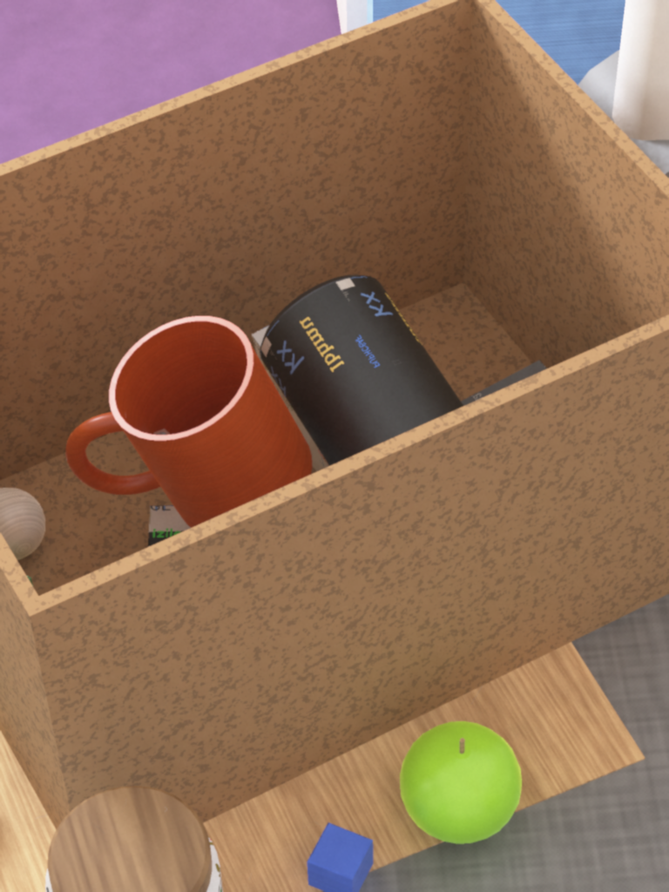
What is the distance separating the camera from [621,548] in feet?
3.81

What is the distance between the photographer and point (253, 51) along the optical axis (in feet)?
9.36

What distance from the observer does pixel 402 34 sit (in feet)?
3.93

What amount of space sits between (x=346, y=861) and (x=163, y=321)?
330mm

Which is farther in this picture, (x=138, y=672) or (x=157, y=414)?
(x=157, y=414)

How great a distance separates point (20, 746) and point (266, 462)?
7.50 inches

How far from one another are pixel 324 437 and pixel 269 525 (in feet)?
0.54

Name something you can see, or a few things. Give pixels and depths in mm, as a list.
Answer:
- block (340, 861): 1093 mm

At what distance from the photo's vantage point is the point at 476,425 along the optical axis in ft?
3.35

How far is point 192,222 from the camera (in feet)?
3.99

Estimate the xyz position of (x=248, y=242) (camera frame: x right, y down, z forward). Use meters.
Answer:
(-0.047, -0.112, 1.249)

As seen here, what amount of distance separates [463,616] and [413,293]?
28.6 centimetres

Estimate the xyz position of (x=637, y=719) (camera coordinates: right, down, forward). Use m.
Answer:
(0.156, 0.140, 1.171)

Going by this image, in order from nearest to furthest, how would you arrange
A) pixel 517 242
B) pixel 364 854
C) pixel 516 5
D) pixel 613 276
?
pixel 364 854, pixel 613 276, pixel 517 242, pixel 516 5

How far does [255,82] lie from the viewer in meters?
1.17

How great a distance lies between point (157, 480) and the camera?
1118 mm

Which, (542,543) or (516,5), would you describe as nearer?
(542,543)

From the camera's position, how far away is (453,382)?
1319 mm
